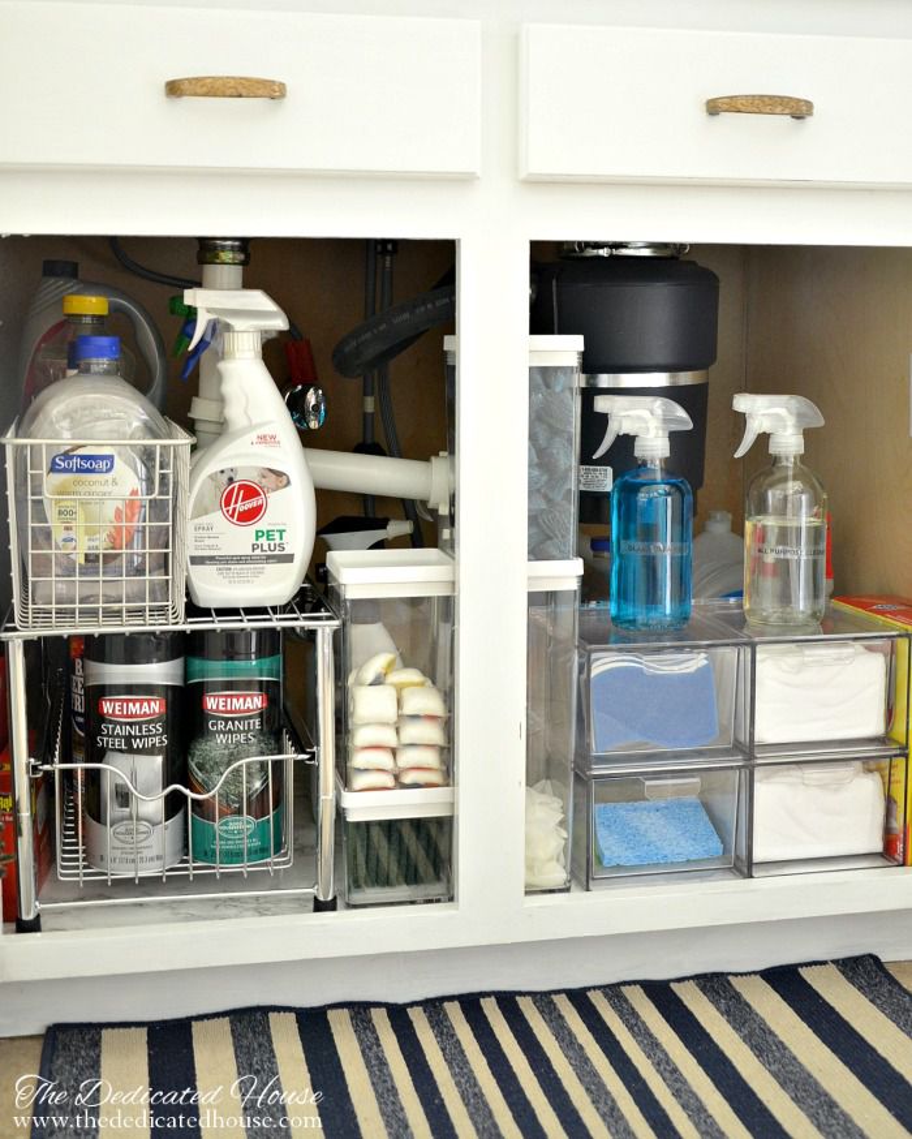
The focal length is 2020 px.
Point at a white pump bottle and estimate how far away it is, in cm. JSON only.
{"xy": [249, 469], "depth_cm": 171.4}
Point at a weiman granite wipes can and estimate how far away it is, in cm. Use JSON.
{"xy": [233, 738], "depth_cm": 175.6}
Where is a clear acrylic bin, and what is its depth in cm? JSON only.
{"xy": [551, 722], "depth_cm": 178.2}
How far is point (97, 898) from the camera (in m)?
1.729
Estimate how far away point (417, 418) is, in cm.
209.6
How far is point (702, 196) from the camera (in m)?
1.667
